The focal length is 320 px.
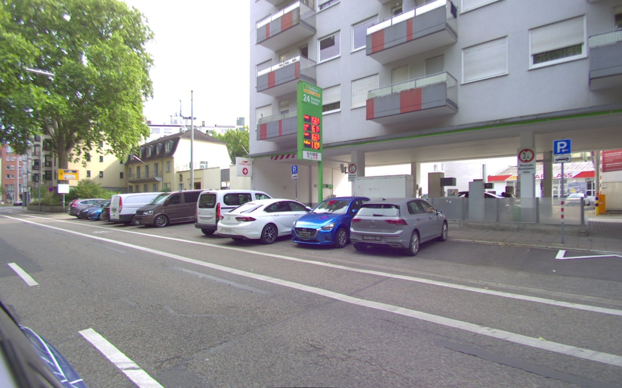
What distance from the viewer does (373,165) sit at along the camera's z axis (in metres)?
24.8

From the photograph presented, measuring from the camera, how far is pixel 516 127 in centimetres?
1205

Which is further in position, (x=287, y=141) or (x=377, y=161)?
(x=377, y=161)

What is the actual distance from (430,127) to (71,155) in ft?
174

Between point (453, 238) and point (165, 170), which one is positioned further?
point (165, 170)

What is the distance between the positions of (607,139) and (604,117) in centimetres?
573

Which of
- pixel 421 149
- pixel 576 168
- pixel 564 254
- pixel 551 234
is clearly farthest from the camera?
pixel 576 168

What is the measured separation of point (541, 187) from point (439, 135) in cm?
4132

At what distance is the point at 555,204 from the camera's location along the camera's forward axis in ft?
36.3

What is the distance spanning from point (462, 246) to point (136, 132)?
4692 cm

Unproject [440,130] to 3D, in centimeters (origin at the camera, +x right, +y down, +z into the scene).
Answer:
(539, -244, 1296)

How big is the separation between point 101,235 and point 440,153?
1777 centimetres

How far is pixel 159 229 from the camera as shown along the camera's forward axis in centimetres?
1709

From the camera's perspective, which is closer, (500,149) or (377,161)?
(500,149)

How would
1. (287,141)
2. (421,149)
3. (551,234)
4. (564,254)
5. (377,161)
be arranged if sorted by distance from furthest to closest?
(377,161) > (287,141) > (421,149) > (551,234) > (564,254)

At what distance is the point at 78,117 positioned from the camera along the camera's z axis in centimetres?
4079

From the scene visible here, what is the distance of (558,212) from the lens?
11061mm

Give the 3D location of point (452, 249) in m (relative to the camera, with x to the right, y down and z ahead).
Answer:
(4.05, 1.53, 8.93)

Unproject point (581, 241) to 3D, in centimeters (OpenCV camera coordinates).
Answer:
(812, 138, 955)

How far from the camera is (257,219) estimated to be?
410 inches

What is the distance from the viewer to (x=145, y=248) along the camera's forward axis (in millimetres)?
10196

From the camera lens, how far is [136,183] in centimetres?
5529

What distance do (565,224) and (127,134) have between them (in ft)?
142
